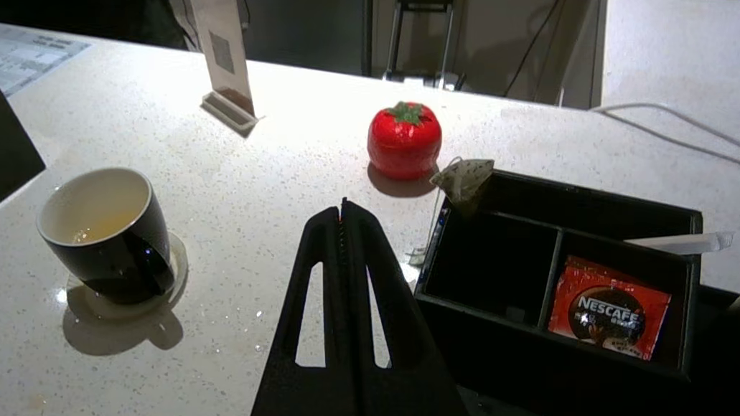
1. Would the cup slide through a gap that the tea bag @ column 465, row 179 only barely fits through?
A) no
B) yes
A
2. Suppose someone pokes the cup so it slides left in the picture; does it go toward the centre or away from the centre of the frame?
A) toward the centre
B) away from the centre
B
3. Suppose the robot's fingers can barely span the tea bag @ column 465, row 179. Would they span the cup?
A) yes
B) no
B
